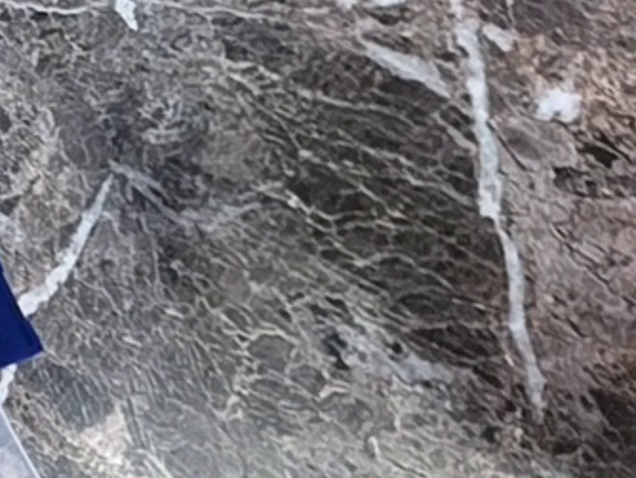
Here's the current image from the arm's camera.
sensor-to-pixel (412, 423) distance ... 12.9 centimeters
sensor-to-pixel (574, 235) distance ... 12.1 centimeters
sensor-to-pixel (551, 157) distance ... 12.2 centimeters
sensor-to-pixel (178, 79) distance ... 14.1 centimeters
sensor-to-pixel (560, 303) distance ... 12.2 centimeters
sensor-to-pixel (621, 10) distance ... 11.8 centimeters
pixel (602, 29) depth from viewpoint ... 11.9 centimeters
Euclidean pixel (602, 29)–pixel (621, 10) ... 0.6 centimeters
